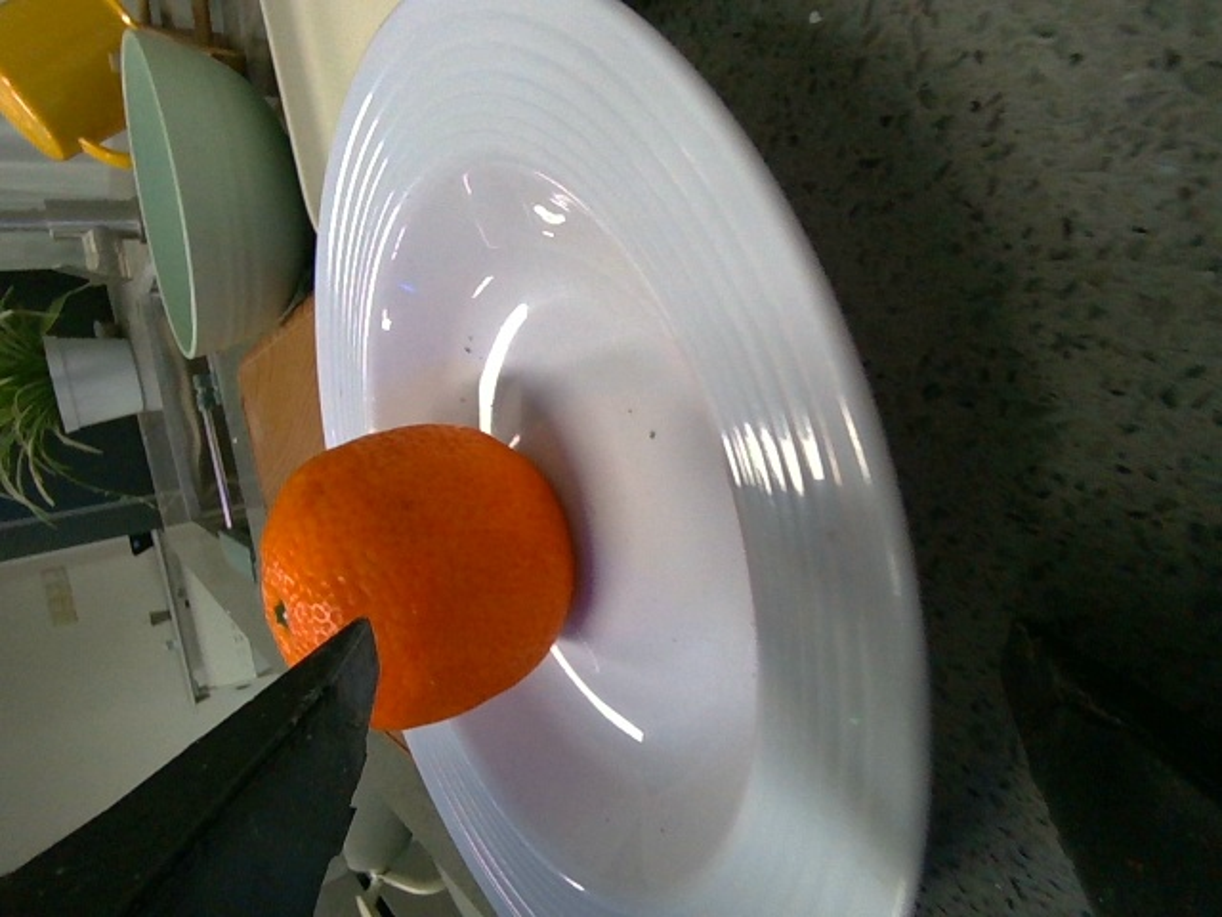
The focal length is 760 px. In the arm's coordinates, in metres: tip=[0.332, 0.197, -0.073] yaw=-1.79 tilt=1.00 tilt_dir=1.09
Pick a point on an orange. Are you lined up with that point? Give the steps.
Orange: pixel (426, 533)
Spot straight below the gripper: (853, 575)
Offset right in the image ≈ -0.072 m
Offset up in the image ≈ -0.009 m (as if seen from straight overhead; perspective puts the point's pixel above the landing spot)
Image right, in the arm's axes = (cos(yaw), sin(yaw)) = (cos(-1.79), sin(-1.79)) = (-0.217, -0.976)
Image up, in the arm's axes = (-sin(yaw), cos(yaw)) = (0.976, -0.217)
Move = offset right × image right + offset up × image up = -0.072 × (-0.217, -0.976) + (-0.009) × (0.976, -0.217) = (0.007, 0.072) m
New position = tip + move = (0.332, 0.197) + (0.007, 0.072) = (0.339, 0.269) m
Length of the move = √(0.007² + 0.072²) = 0.072 m
Lined up (within 0.02 m)? 0.072 ≥ 0.02, so no
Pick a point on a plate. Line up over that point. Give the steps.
Plate: pixel (566, 262)
Spot straight below the gripper: (853, 575)
Offset right in the image ≈ -0.071 m
Offset up in the image ≈ 0.045 m
Image right, in the arm's axes = (cos(yaw), sin(yaw)) = (cos(-1.79), sin(-1.79)) = (-0.217, -0.976)
Image up, in the arm's axes = (-sin(yaw), cos(yaw)) = (0.976, -0.217)
Move = offset right × image right + offset up × image up = -0.071 × (-0.217, -0.976) + 0.045 × (0.976, -0.217) = (0.059, 0.060) m
New position = tip + move = (0.332, 0.197) + (0.059, 0.060) = (0.391, 0.257) m
Length of the move = √(0.059² + 0.060²) = 0.084 m
Already lined up (within 0.02 m)? 0.084 ≥ 0.02, so no
